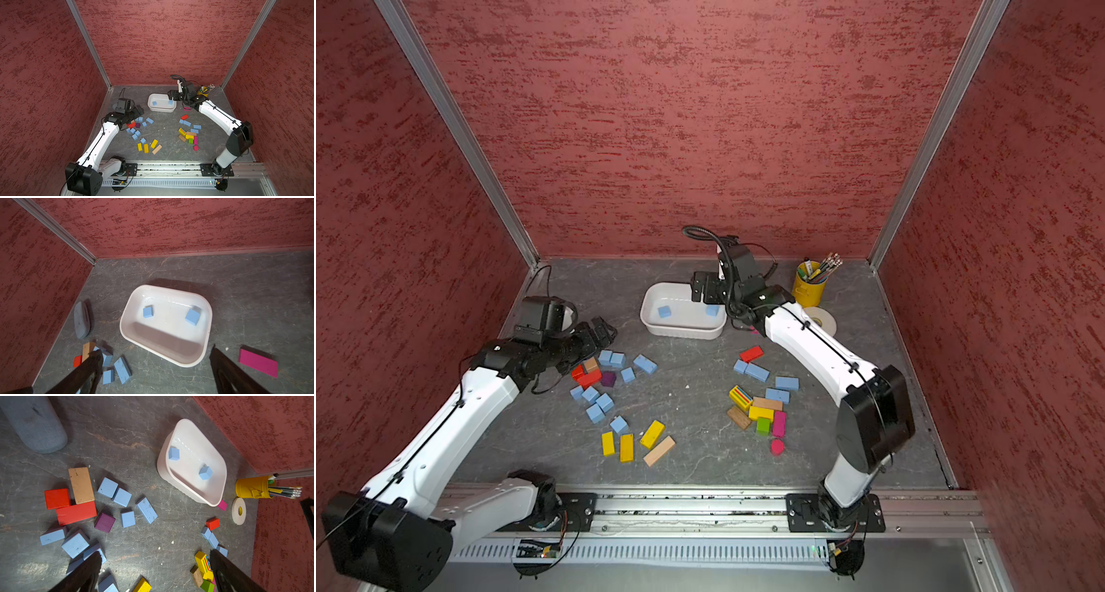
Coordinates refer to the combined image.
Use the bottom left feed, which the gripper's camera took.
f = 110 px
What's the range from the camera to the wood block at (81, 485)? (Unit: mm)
Approx. 197 mm

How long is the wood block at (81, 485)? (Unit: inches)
Approx. 2.3 in

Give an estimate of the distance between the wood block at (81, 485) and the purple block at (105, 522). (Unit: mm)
Approx. 77 mm

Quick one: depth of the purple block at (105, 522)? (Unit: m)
Approx. 0.215 m

